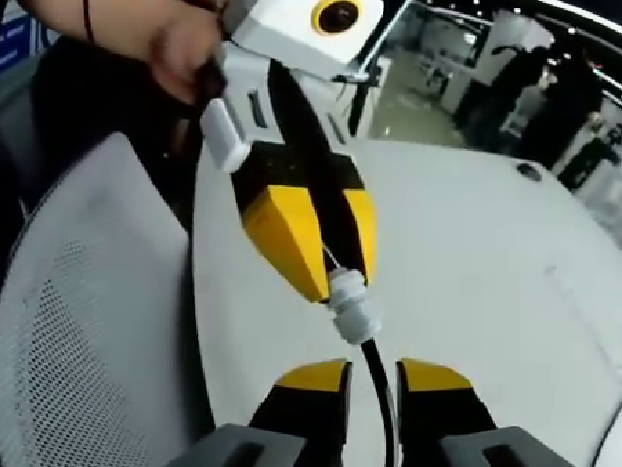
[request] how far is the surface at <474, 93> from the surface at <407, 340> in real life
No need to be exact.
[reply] 3.49 m.
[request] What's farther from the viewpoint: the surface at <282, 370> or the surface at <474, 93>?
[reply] The surface at <474, 93>.
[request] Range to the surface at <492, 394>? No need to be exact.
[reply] 0.25 m.
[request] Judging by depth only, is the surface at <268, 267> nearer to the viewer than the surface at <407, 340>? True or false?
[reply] False.
